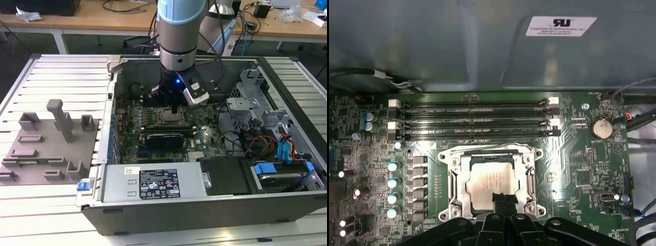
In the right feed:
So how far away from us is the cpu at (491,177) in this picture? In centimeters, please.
Approximately 19.1 cm.
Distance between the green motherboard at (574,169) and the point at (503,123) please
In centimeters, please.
Straight line: 8.6 cm.
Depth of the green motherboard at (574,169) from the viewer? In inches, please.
Roughly 8.1 in from the viewpoint.
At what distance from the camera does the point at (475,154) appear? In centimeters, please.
About 19.7 cm.
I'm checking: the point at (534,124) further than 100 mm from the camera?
Yes.
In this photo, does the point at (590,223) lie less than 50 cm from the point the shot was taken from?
Yes.
